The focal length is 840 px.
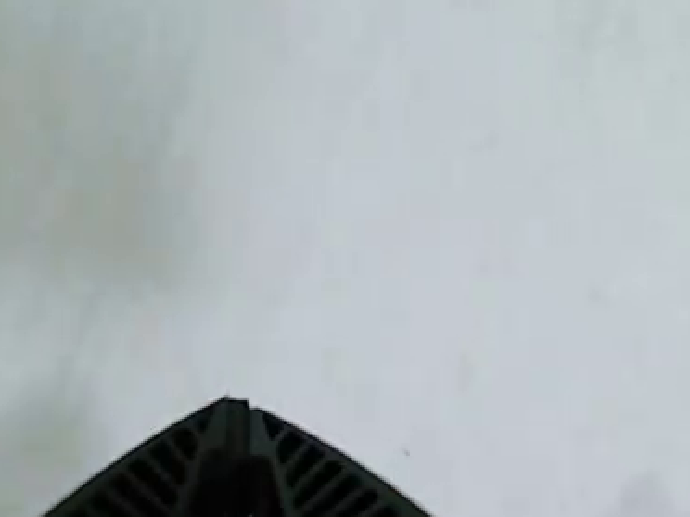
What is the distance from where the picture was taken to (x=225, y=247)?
5.98 inches

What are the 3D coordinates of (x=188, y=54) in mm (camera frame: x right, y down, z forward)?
(-28, -36, 150)

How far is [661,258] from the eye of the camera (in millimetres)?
164

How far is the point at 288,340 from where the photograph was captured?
0.506 ft

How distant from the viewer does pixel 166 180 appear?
0.15m

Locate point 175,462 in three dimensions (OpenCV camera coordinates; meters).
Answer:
(-0.023, 0.028, 0.111)

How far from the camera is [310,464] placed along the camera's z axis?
0.11 m

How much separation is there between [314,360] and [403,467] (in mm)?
27

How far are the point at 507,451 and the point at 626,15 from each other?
8.4cm

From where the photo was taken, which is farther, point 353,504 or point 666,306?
point 666,306

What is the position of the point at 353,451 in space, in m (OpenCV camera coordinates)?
(0.002, 0.036, 0.157)

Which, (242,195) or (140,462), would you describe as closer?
(140,462)

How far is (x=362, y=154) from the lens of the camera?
155mm

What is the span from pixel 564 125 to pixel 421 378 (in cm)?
5.4

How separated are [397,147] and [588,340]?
5.2cm

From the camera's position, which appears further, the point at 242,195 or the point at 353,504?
the point at 242,195

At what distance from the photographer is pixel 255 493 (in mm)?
113

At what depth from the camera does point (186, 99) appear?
150mm

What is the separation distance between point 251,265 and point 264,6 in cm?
4.6

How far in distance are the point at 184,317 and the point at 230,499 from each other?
0.04 m

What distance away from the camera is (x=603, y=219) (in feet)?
0.53
